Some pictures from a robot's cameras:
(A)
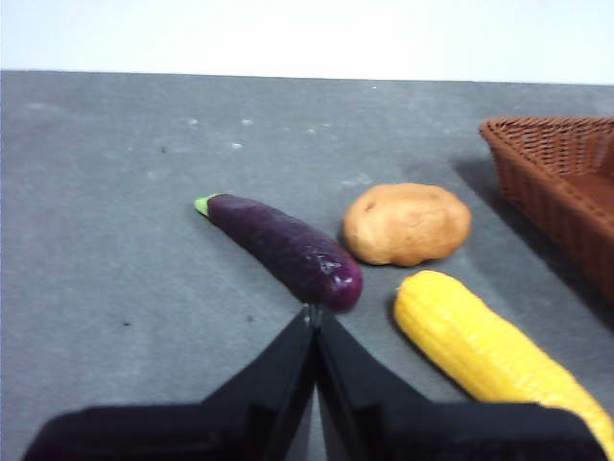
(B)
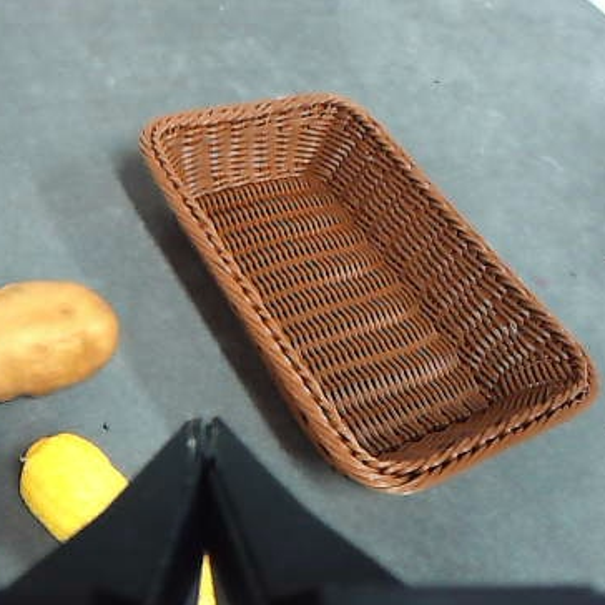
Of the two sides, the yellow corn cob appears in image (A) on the right.
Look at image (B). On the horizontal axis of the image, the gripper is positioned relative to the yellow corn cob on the right.
